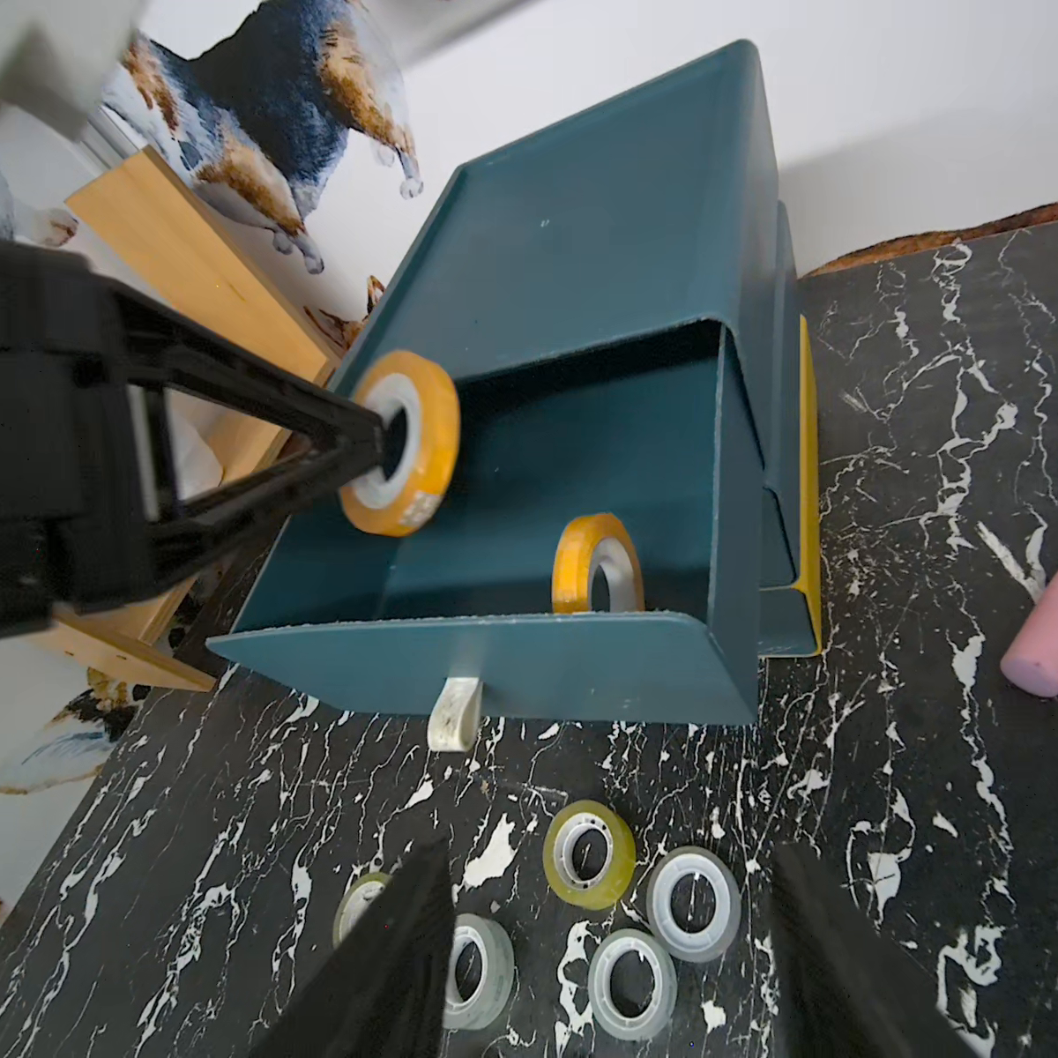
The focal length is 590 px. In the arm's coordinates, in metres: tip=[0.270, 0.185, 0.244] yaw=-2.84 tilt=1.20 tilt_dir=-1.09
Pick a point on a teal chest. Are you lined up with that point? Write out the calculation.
Teal chest: at (617, 240)
Spot straight below the gripper: (830, 999)
Error right in the image ≈ -0.003 m
Error up in the image ≈ 0.212 m
Image right, in the arm's axes = (cos(yaw), sin(yaw)) = (cos(-2.84), sin(-2.84)) = (-0.955, -0.297)
Image up, in the arm's axes = (-sin(yaw), cos(yaw)) = (0.297, -0.955)
Move = error right × image right + error up × image up = -0.003 × (-0.955, -0.297) + 0.212 × (0.297, -0.955) = (0.066, -0.202) m
Target = tip + move = (0.270, 0.185) + (0.066, -0.202) = (0.336, -0.017) m
Distance to move = √(0.066² + (-0.202)²) = 0.213 m
Lined up (within 0.02 m)? 0.213 ≥ 0.02, so no
